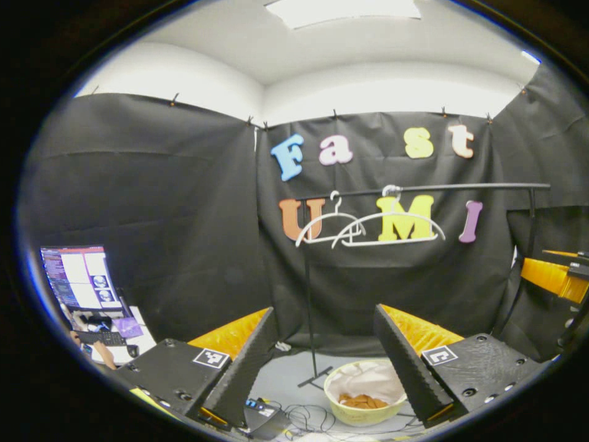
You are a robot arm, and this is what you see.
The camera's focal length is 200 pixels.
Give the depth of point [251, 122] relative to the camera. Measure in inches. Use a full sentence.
From where the picture was taken, point [251, 122] is about 49.5 in away.
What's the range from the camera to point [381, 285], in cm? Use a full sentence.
Relative to the camera, point [381, 285] sits at a depth of 103.4 cm.
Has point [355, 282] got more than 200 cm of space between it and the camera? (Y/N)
N.
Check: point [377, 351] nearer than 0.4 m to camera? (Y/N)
N.
